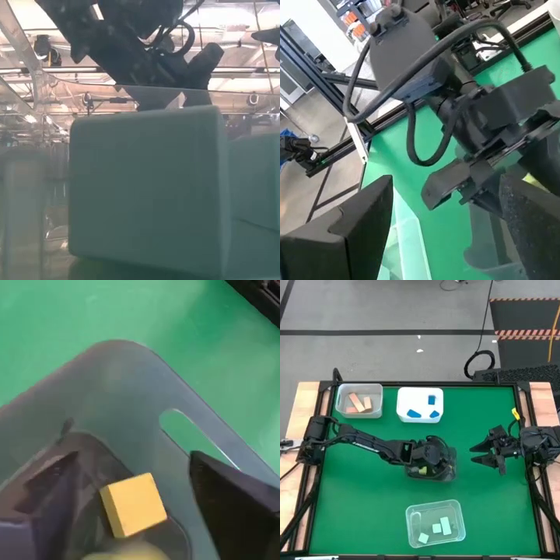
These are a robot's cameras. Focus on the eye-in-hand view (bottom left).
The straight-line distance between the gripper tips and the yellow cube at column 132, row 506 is 38 mm.
